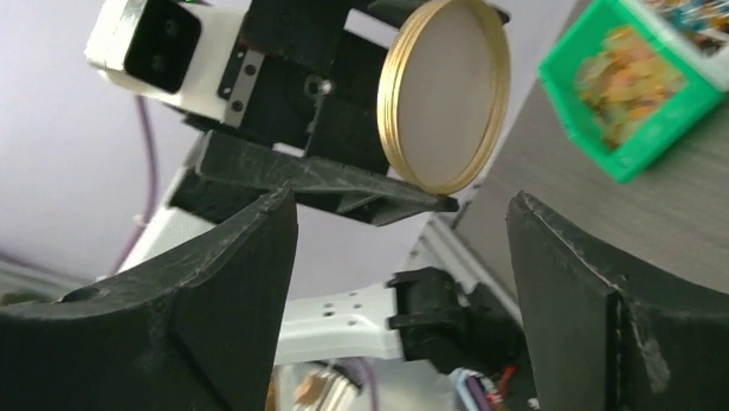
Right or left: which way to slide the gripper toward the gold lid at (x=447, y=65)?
Right

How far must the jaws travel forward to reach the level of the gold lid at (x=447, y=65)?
7.7 centimeters

